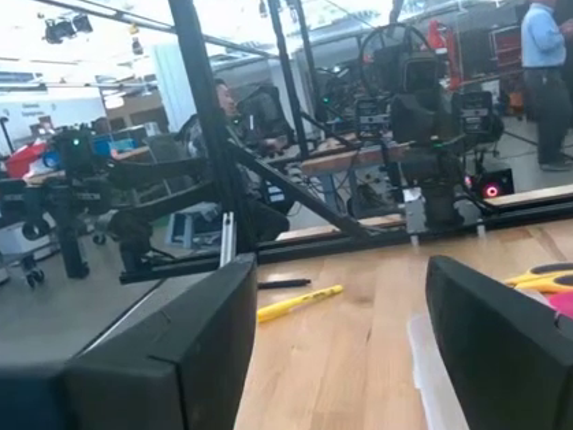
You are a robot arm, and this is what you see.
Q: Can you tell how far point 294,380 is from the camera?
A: 45.8 cm
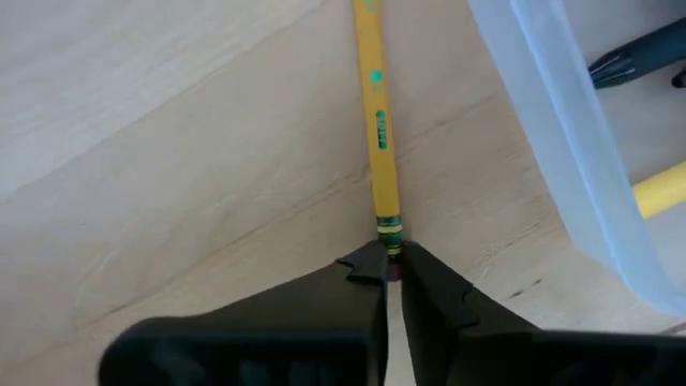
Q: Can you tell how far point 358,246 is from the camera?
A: 10.1 cm
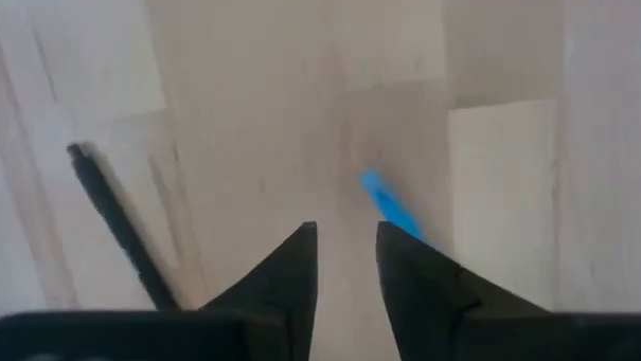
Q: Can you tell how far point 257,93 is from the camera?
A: 17.1 cm
